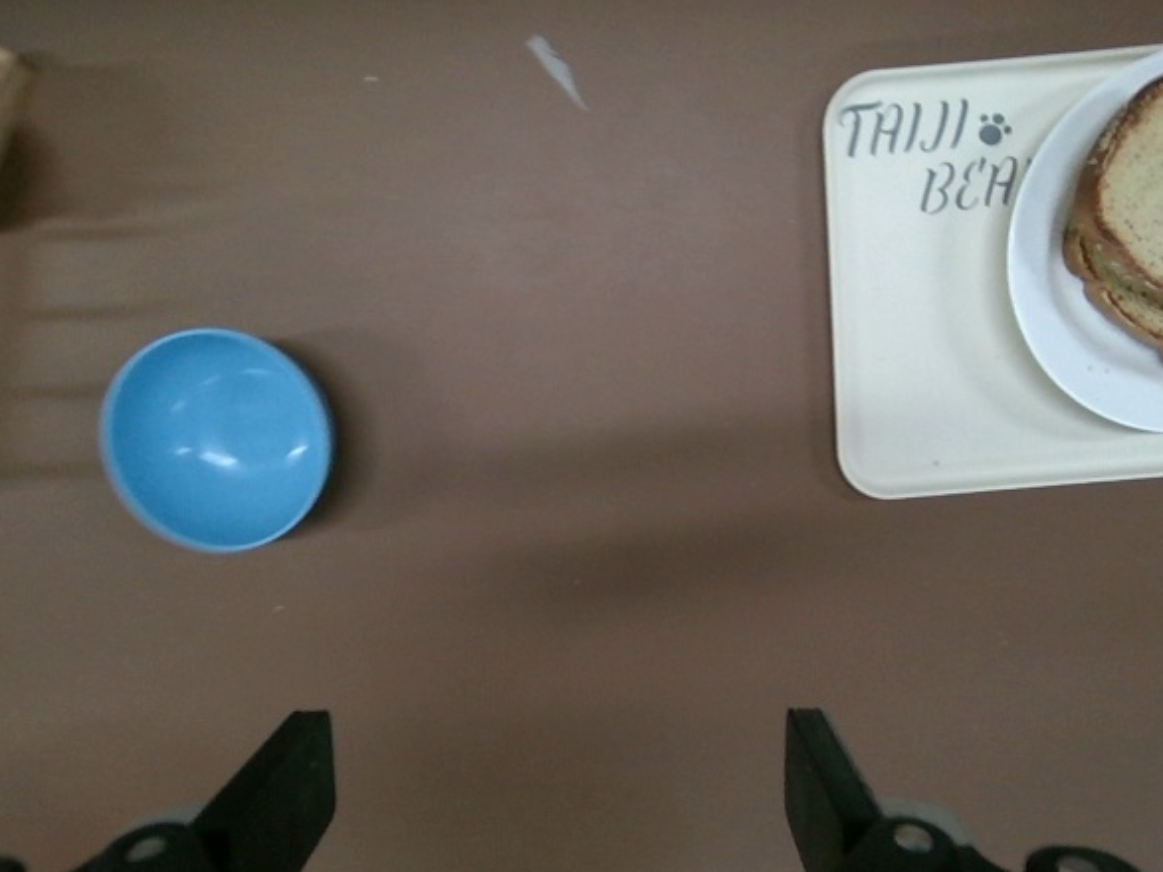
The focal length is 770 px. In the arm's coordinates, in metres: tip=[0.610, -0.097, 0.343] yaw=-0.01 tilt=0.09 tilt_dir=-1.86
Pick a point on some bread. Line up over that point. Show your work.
Bread: at (1152, 228)
Spot straight below the gripper: (608, 437)
Gap right in the image ≈ 0.302 m
Gap up in the image ≈ 0.124 m
Image right, in the arm's axes = (cos(yaw), sin(yaw)) = (cos(-0.01), sin(-0.01)) = (1.000, -0.010)
Image up, in the arm's axes = (-sin(yaw), cos(yaw)) = (0.010, 1.000)
Move = gap right × image right + gap up × image up = 0.302 × (1.000, -0.010) + 0.124 × (0.010, 1.000) = (0.303, 0.121) m
New position = tip + move = (0.610, -0.097) + (0.303, 0.121) = (0.913, 0.024) m
Distance to move = √(0.303² + 0.121²) = 0.326 m
Lined up to begin with (within 0.02 m)? 0.326 ≥ 0.02, so no
